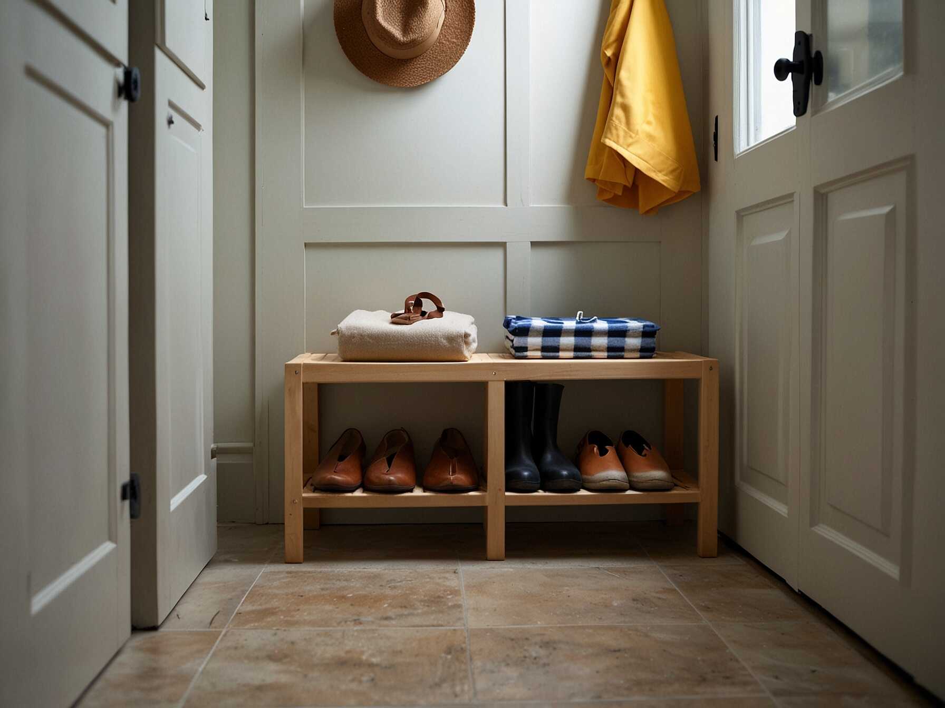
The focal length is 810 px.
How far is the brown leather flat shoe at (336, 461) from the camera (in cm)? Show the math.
Edge pixels: (348, 428), (348, 492)
Physical size across the view: about 15.6 cm
Apparent size = 492 - 428 = 64 px
Depth = focal length * physical size / apparent size = 810 * 15.6 / 64 = 197.4 cm
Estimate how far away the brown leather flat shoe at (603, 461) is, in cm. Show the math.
Edge pixels: (599, 430), (599, 492)
Physical size across the view: about 15.3 cm
Apparent size = 492 - 430 = 62 px
Depth = focal length * physical size / apparent size = 810 * 15.3 / 62 = 199.9 cm
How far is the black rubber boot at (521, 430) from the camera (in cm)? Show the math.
Edge pixels: (523, 381), (522, 493)
Physical size across the view: about 28.6 cm
Apparent size = sqrt((523 - 522)^2 + (493 - 381)^2) = 112 px
Depth = focal length * physical size / apparent size = 810 * 28.6 / 112 = 206.8 cm
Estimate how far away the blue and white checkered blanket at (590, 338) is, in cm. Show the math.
Edge pixels: (504, 334), (658, 332)
Physical size across the view: about 37.6 cm
Apparent size = sqrt((658 - 504)^2 + (334 - 332)^2) = 154 px
Depth = focal length * physical size / apparent size = 810 * 37.6 / 154 = 197.8 cm
